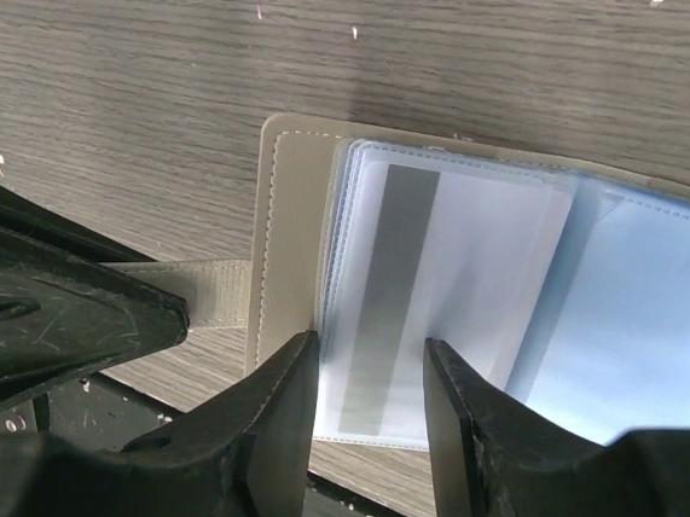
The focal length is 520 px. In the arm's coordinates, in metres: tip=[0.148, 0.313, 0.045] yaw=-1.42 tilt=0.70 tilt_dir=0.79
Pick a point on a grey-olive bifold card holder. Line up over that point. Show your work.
Grey-olive bifold card holder: at (654, 302)
Spot straight below the gripper: (366, 350)
Gap right in the picture ≈ 0.071 m
Gap up in the picture ≈ 0.021 m
Picture right, in the arm's axes = (cos(yaw), sin(yaw)) = (cos(-1.42), sin(-1.42)) = (0.150, -0.989)
Picture up, in the arm's axes = (-sin(yaw), cos(yaw)) = (0.989, 0.150)
Move = gap right × picture right + gap up × picture up = 0.071 × (0.150, -0.989) + 0.021 × (0.989, 0.150) = (0.031, -0.067) m
Goal = tip + move = (0.148, 0.313) + (0.031, -0.067) = (0.179, 0.246) m
Distance to move = √(0.031² + (-0.067)²) = 0.074 m
Lined up to begin with (within 0.02 m)? 0.074 ≥ 0.02, so no
